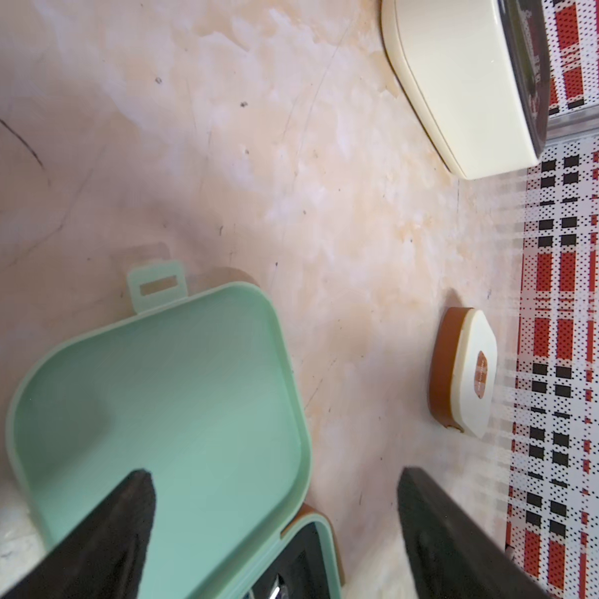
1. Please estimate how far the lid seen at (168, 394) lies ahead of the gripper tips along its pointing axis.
3.5 centimetres.
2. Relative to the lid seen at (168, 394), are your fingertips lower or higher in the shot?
Lower.
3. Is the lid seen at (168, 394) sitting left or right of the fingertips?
Left.
